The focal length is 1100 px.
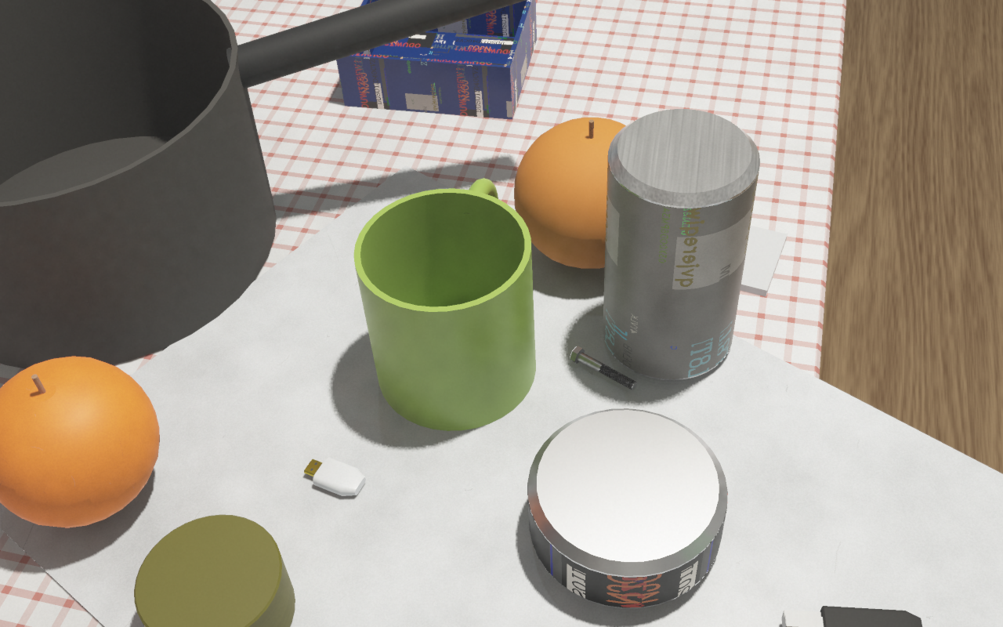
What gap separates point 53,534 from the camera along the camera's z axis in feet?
1.66

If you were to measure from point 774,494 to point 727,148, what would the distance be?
15.8cm

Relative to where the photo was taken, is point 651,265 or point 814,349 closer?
point 651,265

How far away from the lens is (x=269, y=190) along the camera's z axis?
63.1 cm

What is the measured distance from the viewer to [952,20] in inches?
82.74

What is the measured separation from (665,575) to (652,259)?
0.448 ft

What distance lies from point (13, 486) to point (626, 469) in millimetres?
258

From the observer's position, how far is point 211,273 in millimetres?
575

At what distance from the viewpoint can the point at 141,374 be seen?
22.38 inches

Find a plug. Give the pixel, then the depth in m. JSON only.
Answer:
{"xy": [335, 476], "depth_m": 0.511}

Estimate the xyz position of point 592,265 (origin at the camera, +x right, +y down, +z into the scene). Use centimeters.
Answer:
(4.8, -2.5, 57.9)

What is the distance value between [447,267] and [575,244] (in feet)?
0.22

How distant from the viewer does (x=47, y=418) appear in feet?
1.52

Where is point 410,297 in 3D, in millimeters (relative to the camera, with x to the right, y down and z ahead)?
(-47, -8, 566)

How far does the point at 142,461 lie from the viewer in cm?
48.6

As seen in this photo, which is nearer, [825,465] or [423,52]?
[825,465]

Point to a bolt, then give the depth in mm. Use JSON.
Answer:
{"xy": [601, 367], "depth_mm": 549}

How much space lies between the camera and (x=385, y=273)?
21.23 inches

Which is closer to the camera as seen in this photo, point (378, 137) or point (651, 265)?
point (651, 265)
